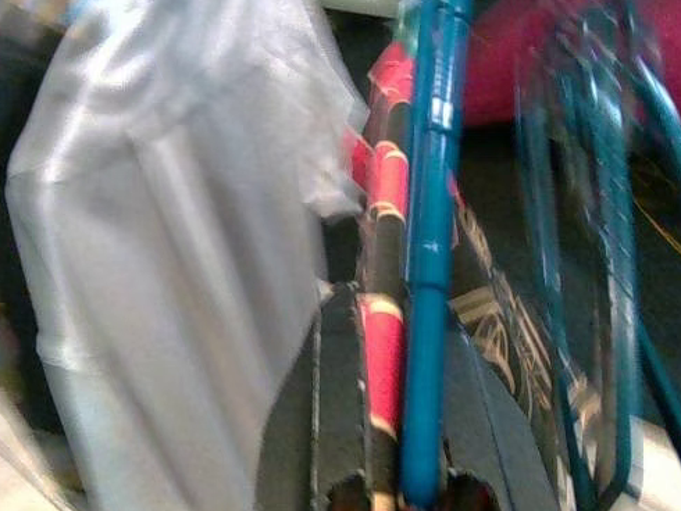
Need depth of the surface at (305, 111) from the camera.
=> ~54.8 centimetres
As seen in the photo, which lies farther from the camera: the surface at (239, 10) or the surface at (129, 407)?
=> the surface at (239, 10)
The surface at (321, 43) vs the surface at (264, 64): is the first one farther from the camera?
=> yes
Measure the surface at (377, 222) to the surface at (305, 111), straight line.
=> ~48.1 centimetres
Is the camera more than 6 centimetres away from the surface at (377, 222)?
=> yes
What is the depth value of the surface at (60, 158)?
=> ~32.1 centimetres
